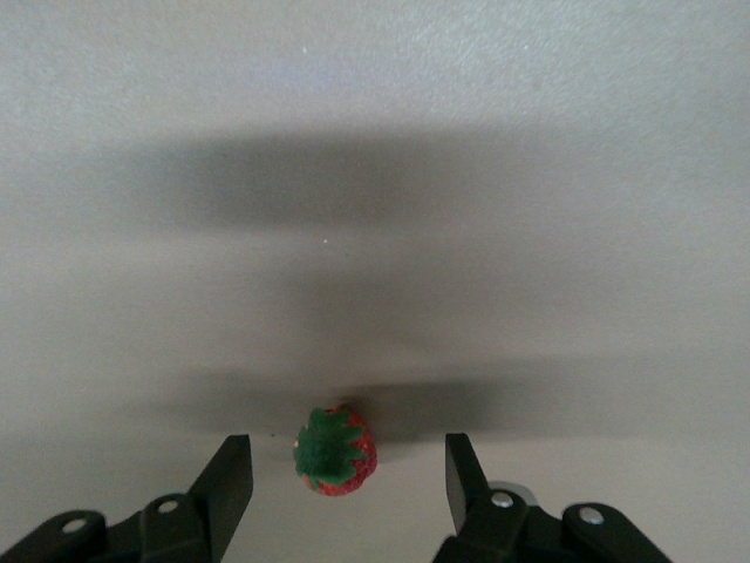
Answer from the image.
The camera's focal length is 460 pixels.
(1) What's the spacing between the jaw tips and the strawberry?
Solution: About 0.009 m straight-line.
